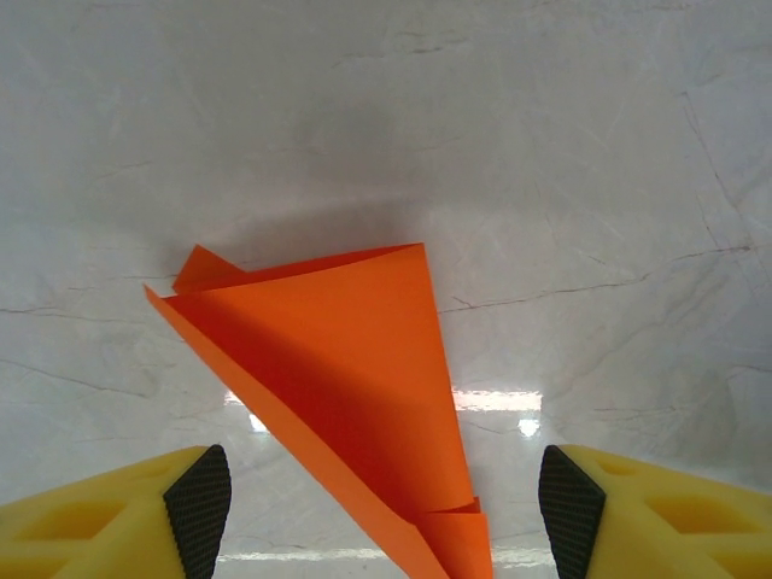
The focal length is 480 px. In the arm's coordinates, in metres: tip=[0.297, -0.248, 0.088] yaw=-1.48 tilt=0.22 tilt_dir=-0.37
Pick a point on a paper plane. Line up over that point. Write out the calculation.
Paper plane: pixel (350, 374)
Spot straight below the gripper: (362, 356)
Offset right in the image ≈ -0.004 m
Offset up in the image ≈ -0.007 m
Image right, in the arm's axes = (cos(yaw), sin(yaw)) = (cos(-1.48), sin(-1.48)) = (0.091, -0.996)
Image up, in the arm's axes = (-sin(yaw), cos(yaw)) = (0.996, 0.091)
Move = offset right × image right + offset up × image up = -0.004 × (0.091, -0.996) + (-0.007) × (0.996, 0.091) = (-0.007, 0.003) m
New position = tip + move = (0.297, -0.248) + (-0.007, 0.003) = (0.290, -0.245) m
Length of the move = √((-0.007)² + 0.003²) = 0.008 m
Lined up to begin with (within 0.02 m)? 0.008 < 0.02, so yes
